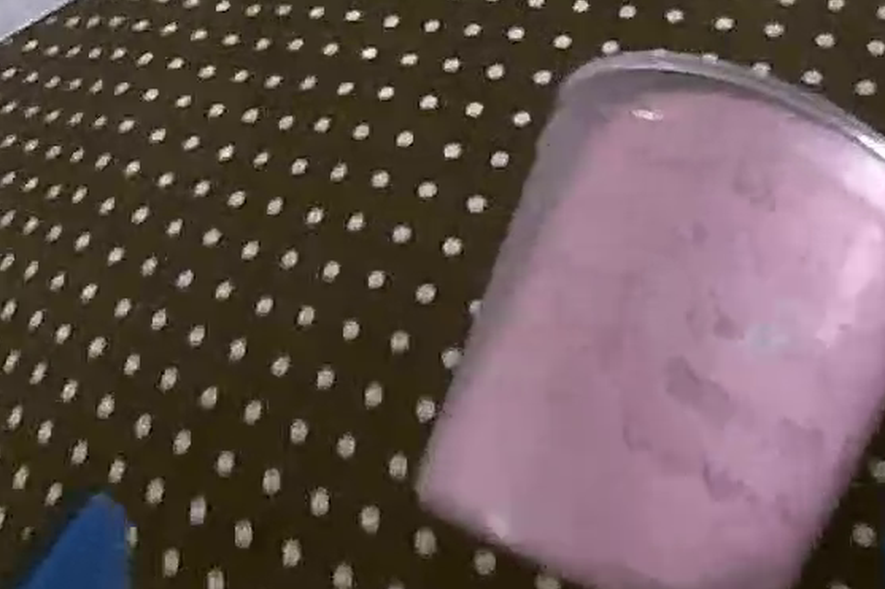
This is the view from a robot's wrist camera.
Question: If a hook dragged the pink cup at (688, 356) horizontally until it reached the nearer side edge of the picture, would it move right or left?
Answer: right

Question: Which way should I slide the crop box to centre the pink cup at (688, 356), left or right?
Answer: right

